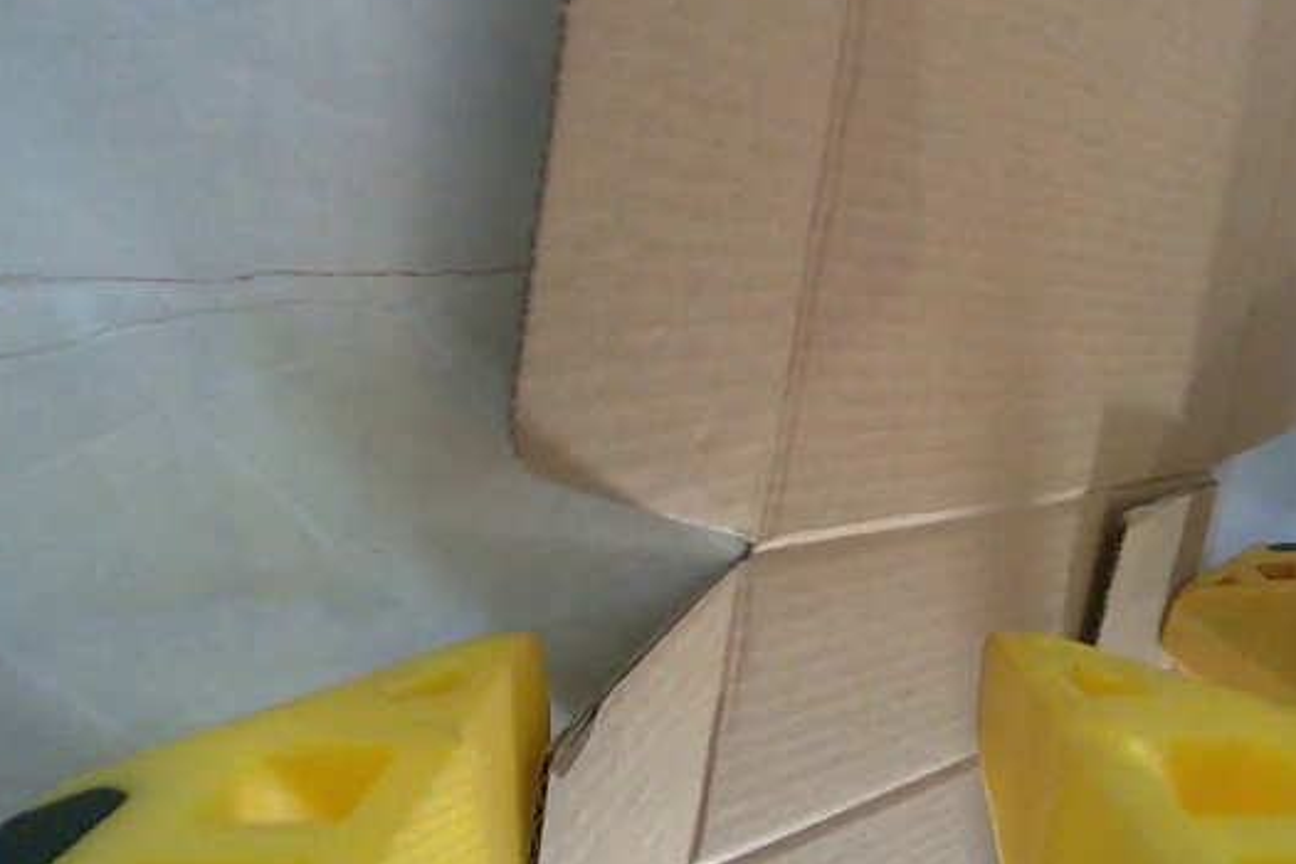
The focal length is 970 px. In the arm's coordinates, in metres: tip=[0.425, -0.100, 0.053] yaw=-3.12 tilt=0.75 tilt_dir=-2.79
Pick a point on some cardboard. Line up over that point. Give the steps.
Cardboard: pixel (1001, 50)
Spot straight below the gripper: (584, 569)
Offset right in the picture ≈ 0.074 m
Offset up in the picture ≈ 0.061 m
Picture right, in the arm's axes = (cos(yaw), sin(yaw)) = (cos(-3.12), sin(-3.12)) = (-1.000, -0.022)
Picture up, in the arm's axes = (-sin(yaw), cos(yaw)) = (0.022, -1.000)
Move = offset right × picture right + offset up × picture up = 0.074 × (-1.000, -0.022) + 0.061 × (0.022, -1.000) = (-0.073, -0.063) m
Target = tip + move = (0.425, -0.100) + (-0.073, -0.063) = (0.352, -0.163) m
Length of the move = √((-0.073)² + (-0.063)²) = 0.096 m
Already lined up (within 0.02 m)? 0.096 ≥ 0.02, so no
